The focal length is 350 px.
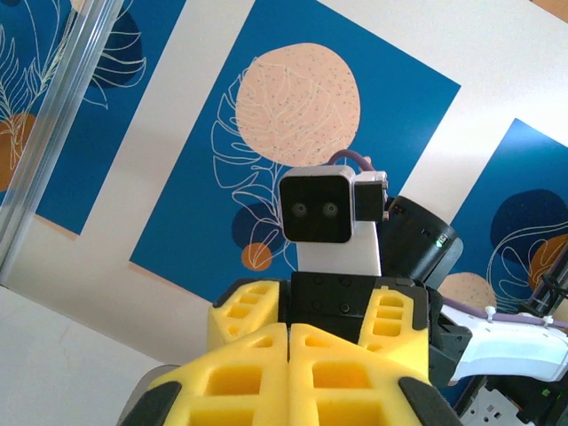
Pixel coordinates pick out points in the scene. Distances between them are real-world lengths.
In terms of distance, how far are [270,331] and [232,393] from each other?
1.7 cm

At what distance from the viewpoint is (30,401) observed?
1.590 feet

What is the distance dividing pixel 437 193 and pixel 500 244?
174 mm

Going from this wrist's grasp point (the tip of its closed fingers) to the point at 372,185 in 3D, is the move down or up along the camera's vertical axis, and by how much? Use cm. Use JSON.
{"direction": "up", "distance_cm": 4.9}

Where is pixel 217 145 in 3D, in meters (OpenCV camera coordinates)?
(-0.129, -0.129, 0.677)

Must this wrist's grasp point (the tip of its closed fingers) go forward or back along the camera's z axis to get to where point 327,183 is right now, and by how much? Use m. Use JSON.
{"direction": "forward", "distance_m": 0.095}

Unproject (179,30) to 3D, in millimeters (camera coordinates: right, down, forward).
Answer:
(-195, -338, 643)

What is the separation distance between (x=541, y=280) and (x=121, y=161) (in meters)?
0.889

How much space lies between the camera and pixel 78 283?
28.41 inches

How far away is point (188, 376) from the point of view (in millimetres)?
66

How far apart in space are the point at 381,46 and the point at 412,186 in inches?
10.73

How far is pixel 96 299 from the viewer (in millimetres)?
727

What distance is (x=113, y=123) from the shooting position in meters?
0.670

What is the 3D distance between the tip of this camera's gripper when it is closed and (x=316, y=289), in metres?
0.105

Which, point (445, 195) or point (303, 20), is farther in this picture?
point (445, 195)

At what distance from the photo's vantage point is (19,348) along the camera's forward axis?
553 millimetres

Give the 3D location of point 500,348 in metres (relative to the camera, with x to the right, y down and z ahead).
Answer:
(0.214, 0.135, 0.342)

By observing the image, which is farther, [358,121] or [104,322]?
[104,322]

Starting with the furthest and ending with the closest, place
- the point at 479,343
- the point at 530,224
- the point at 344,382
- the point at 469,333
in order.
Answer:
the point at 530,224, the point at 479,343, the point at 469,333, the point at 344,382

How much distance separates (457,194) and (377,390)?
28.14 inches

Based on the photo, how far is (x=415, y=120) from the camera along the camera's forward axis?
67.0 cm

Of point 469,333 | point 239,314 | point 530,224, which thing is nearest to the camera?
point 239,314

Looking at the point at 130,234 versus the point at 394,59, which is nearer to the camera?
the point at 394,59

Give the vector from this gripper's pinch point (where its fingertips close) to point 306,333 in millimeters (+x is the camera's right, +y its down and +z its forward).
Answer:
(4, -6, -10)

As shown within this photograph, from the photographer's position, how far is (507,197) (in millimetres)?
694

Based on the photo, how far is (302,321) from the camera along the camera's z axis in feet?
0.647

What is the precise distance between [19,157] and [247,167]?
42.2cm
